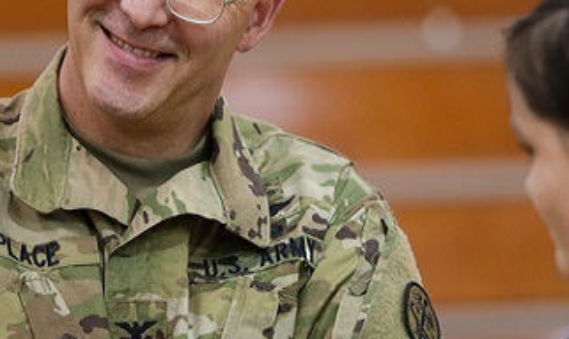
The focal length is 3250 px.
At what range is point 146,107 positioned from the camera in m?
4.76

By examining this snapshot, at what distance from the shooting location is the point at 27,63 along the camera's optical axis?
888 cm

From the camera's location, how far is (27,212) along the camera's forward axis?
4787mm

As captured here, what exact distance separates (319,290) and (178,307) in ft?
0.73

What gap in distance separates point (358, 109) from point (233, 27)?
4.27 m

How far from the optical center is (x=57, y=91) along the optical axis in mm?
5013

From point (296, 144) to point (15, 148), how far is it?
575 millimetres

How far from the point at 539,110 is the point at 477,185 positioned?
5818 mm

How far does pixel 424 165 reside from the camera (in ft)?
30.3

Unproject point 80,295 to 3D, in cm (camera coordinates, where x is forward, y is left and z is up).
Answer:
(470, 29, -18)

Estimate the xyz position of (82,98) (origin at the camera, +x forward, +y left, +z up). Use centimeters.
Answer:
(493, 31, 11)

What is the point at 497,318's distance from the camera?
30.3ft

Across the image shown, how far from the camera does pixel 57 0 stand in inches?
351

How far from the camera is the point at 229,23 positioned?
4.90 meters

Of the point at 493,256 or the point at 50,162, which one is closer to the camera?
the point at 50,162

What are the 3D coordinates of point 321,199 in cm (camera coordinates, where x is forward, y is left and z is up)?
(504, -6, -5)

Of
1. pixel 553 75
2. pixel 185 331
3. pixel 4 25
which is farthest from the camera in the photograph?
pixel 4 25

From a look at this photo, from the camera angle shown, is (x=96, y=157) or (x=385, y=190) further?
(x=385, y=190)

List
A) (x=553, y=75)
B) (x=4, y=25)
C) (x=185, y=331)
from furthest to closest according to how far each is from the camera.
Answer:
(x=4, y=25) > (x=185, y=331) > (x=553, y=75)

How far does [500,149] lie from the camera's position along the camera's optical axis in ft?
30.5

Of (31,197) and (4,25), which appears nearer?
(31,197)

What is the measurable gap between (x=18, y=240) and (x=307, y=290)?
0.44 metres

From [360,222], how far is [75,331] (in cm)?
55
